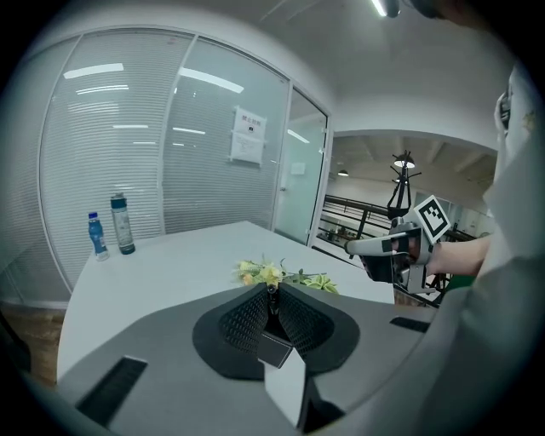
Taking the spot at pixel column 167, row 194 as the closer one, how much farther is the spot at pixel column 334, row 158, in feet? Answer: ~13 ft.
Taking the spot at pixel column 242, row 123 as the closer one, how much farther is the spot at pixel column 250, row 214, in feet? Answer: ~1 ft.
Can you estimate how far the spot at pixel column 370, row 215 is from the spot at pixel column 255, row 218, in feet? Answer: ~6 ft.
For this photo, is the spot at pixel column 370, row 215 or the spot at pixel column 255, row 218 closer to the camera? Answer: The spot at pixel column 255, row 218.
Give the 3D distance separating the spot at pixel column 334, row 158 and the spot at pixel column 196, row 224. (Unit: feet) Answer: ~18 ft.
